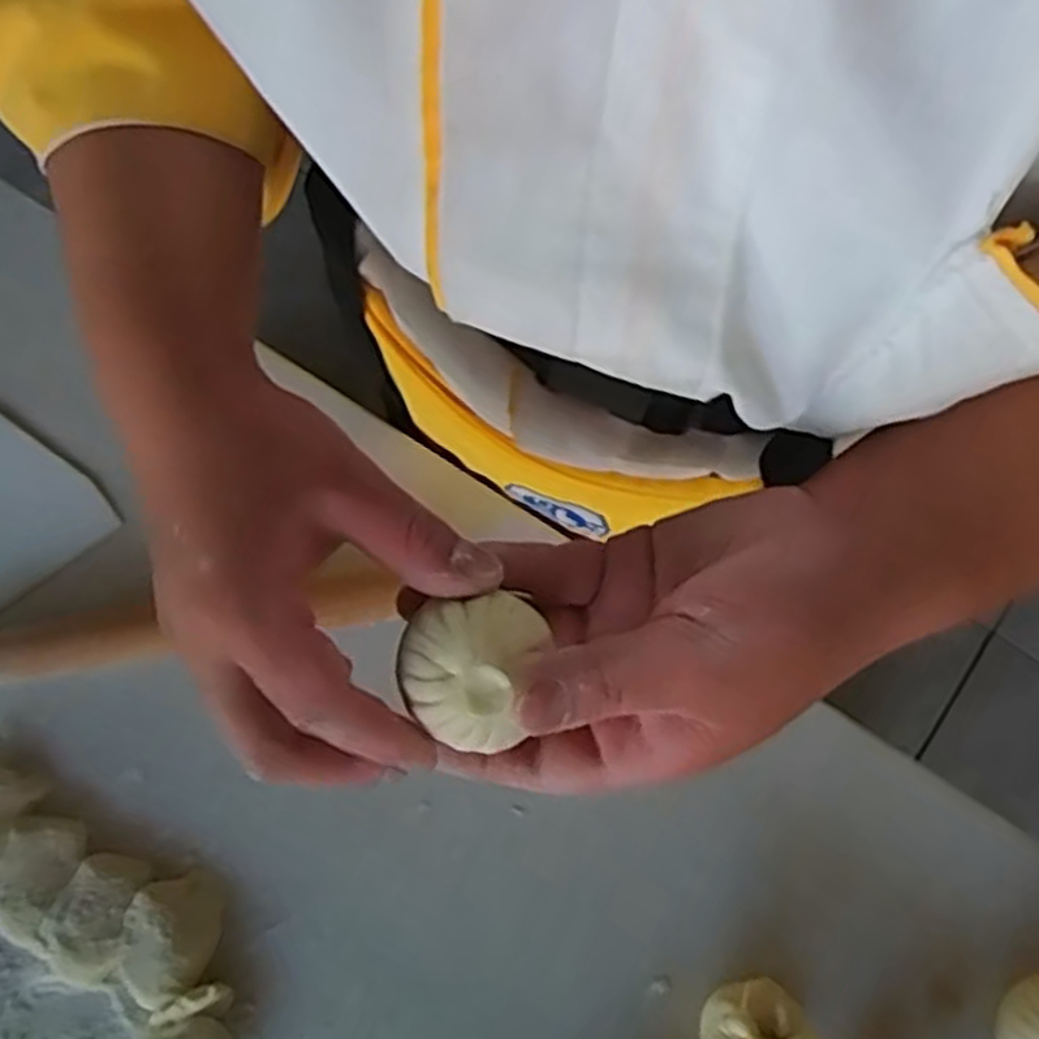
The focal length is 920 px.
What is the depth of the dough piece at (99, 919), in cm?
41.8
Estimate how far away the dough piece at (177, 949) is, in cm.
41.4
